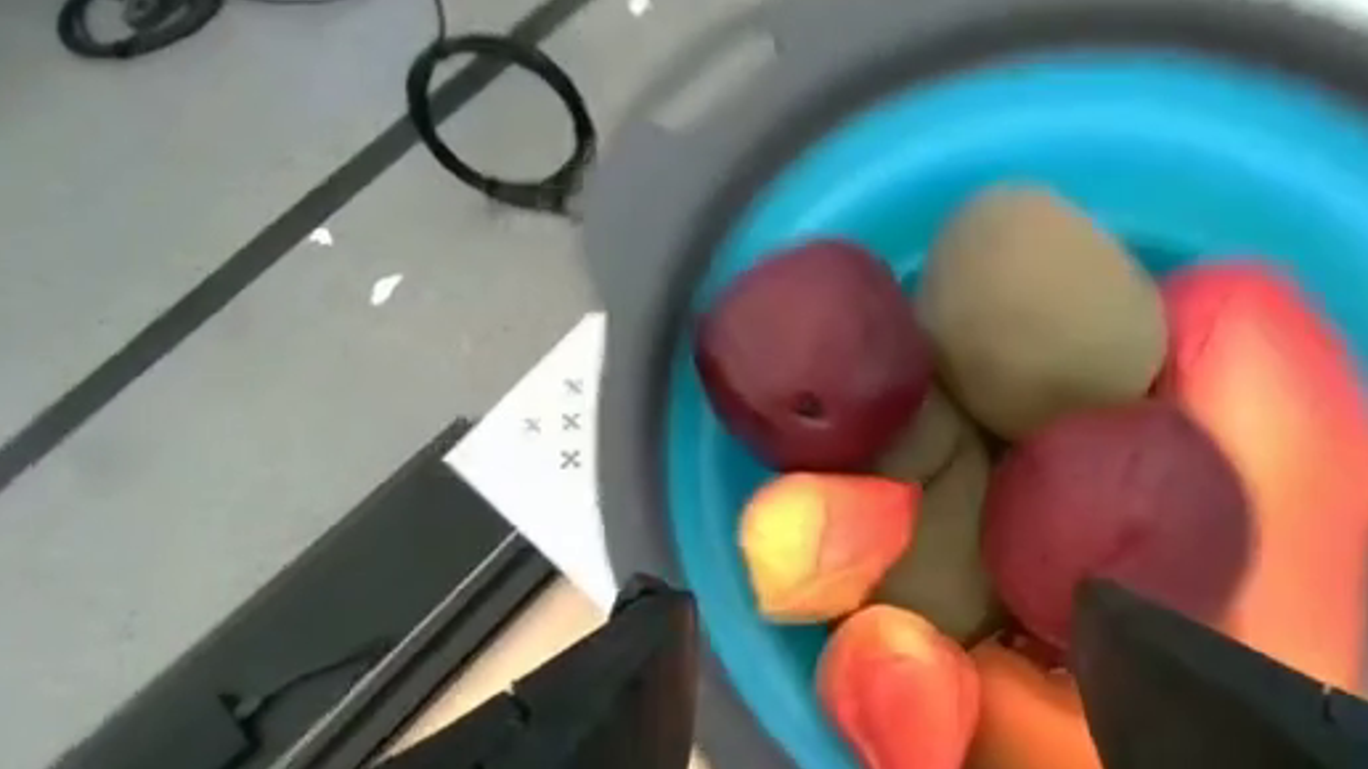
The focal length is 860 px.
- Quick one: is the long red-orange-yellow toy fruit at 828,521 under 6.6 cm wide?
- yes
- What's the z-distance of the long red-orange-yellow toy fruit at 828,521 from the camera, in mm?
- approximately 156 mm
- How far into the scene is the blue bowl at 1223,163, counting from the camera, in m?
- approximately 0.200 m
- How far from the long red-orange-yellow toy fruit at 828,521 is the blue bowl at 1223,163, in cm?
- approximately 13.2 cm
